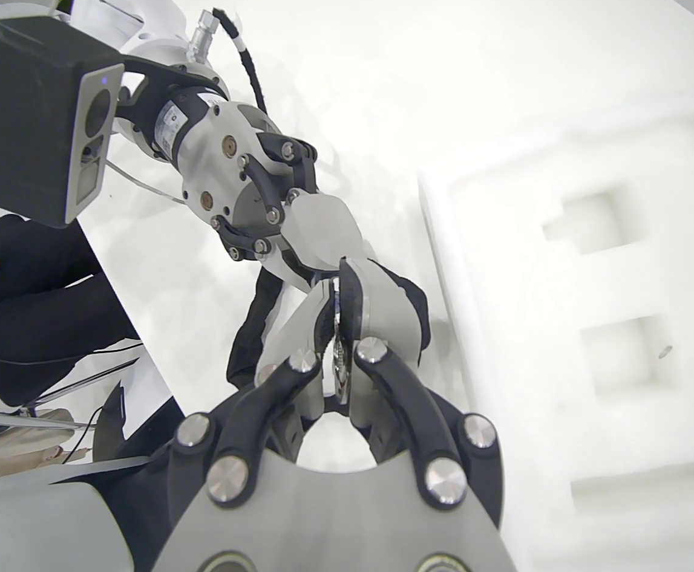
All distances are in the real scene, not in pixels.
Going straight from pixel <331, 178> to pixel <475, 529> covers 26.8 cm.
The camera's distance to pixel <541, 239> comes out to 18.9 cm.
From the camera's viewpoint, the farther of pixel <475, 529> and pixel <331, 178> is pixel <331, 178>.
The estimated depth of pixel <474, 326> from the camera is 19.0 cm.
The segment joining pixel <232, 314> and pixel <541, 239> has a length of 27.9 cm.
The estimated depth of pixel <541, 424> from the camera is 18.4 cm.
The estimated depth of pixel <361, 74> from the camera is 26.7 cm.
